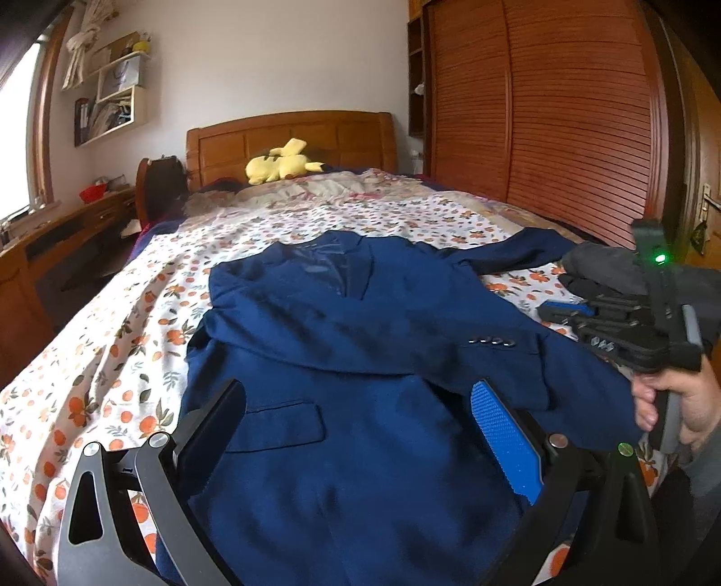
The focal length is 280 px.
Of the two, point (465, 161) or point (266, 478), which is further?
point (465, 161)

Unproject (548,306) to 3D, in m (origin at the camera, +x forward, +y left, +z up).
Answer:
(0.243, -0.198, -0.003)

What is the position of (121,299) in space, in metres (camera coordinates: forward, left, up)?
(0.474, 0.559, 0.009)

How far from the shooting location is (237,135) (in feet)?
4.918

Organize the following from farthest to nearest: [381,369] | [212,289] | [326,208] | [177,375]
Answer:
[326,208] → [212,289] → [177,375] → [381,369]

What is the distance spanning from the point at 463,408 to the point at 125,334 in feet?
1.635

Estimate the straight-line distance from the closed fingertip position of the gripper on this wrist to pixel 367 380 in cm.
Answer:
15.9

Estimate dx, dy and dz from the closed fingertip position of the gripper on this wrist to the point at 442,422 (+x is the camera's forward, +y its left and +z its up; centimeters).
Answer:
(8.0, -7.0, -6.5)

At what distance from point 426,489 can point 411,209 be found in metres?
0.972

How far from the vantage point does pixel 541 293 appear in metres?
0.459

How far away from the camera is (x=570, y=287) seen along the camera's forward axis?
446mm

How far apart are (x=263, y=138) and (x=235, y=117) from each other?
30.2 centimetres

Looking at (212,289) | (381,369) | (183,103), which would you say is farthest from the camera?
(183,103)

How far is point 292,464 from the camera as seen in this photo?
0.203 meters

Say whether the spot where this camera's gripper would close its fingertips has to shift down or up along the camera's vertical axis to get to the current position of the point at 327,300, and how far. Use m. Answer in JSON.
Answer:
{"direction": "up", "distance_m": 0.039}

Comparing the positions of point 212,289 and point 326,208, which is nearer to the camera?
point 212,289

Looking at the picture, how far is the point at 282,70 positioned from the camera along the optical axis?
1.399 metres

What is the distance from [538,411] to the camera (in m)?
0.217

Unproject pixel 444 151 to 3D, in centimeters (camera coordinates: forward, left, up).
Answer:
(147.0, -52.3, 93.7)

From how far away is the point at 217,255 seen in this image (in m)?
0.649

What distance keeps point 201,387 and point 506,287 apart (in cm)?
51.9

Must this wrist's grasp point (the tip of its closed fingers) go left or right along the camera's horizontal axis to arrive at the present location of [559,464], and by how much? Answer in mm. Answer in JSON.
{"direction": "right", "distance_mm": 55}

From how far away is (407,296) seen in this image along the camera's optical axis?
1.454 ft

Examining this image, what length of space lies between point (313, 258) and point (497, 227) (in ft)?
1.779

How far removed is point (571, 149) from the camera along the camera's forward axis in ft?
2.162

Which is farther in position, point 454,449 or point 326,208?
point 326,208

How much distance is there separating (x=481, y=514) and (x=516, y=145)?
1.286m
